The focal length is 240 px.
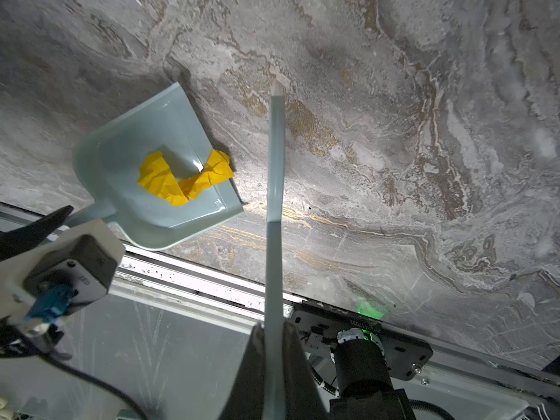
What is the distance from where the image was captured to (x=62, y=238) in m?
0.145

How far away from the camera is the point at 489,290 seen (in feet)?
0.955

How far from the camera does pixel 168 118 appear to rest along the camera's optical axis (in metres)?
0.228

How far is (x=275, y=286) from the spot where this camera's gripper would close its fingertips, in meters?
0.019

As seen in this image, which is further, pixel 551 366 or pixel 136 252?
pixel 551 366

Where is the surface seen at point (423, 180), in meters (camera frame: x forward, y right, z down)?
(0.241, 0.144, -0.028)

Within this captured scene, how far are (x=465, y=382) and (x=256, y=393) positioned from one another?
1.476 ft

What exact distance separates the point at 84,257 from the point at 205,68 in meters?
0.170

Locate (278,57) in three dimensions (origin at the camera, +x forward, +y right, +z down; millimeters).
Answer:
(202, -1, -125)

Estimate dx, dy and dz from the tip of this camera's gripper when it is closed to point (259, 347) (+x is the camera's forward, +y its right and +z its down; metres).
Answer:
(-0.016, -0.003, -0.005)

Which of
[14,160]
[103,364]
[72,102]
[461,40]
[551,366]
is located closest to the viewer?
[461,40]

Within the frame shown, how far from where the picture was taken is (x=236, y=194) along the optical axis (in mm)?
258

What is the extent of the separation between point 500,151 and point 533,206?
71mm

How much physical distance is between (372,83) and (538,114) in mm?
147

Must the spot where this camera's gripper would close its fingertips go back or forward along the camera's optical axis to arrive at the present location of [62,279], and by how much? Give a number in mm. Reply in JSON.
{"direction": "forward", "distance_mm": 33}

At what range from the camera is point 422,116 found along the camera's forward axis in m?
0.216

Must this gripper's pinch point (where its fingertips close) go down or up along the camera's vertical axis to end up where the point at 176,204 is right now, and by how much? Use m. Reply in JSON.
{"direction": "up", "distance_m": 0.054}

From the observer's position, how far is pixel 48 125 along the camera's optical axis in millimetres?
238

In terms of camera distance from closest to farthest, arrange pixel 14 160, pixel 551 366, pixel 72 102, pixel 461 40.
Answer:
pixel 461 40
pixel 72 102
pixel 14 160
pixel 551 366

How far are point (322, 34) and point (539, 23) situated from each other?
0.165 meters

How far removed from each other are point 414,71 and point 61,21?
0.312m

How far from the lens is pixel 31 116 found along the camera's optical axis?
234mm

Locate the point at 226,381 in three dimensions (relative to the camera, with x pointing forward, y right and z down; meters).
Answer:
(0.394, -0.089, 0.267)

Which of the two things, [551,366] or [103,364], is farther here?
[103,364]

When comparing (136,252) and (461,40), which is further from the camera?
(136,252)

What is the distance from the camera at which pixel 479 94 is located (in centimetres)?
20.6

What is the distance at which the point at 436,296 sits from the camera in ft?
0.985
